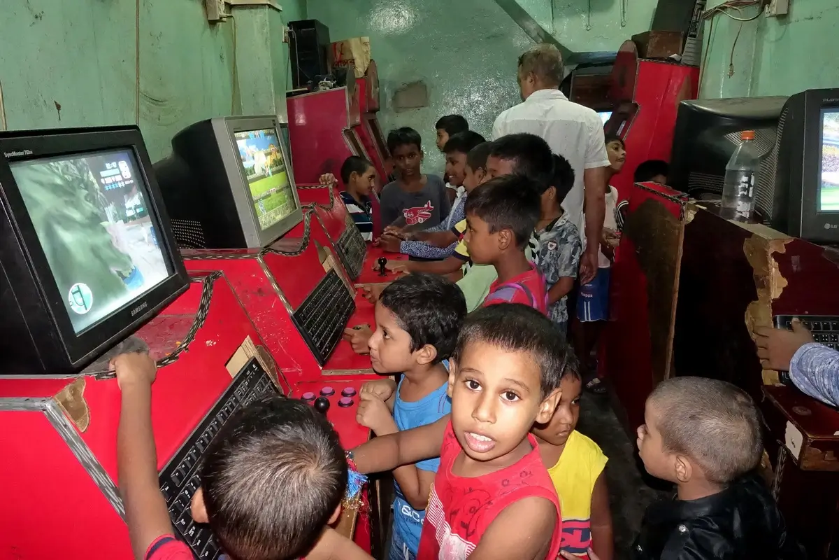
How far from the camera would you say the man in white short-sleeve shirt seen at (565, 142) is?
2823 mm
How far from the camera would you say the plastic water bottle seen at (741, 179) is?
2049 mm
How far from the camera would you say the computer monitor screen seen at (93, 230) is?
1237 mm
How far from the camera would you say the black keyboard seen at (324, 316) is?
1881 mm
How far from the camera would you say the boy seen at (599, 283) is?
3052 mm
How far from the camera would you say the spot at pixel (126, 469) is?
1097 mm
